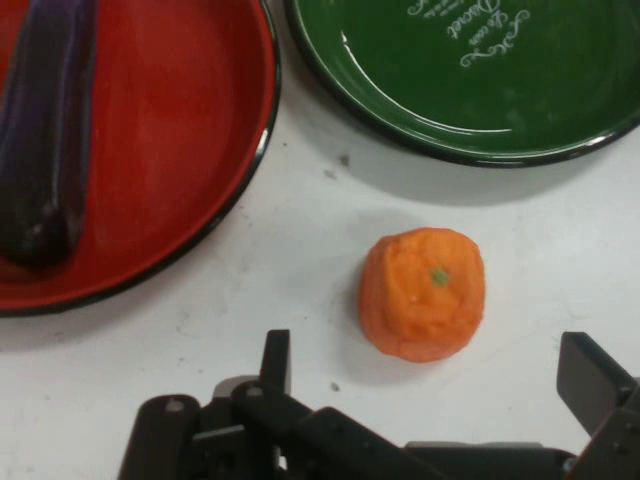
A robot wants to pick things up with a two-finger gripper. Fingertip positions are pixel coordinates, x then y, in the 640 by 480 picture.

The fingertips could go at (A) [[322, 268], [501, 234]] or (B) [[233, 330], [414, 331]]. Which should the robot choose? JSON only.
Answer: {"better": "A", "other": "finger_hits_object"}

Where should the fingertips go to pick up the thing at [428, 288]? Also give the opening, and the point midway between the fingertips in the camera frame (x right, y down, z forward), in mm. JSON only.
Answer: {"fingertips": [[342, 292], [496, 307]], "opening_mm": 72, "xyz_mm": [46, 28, 284]}

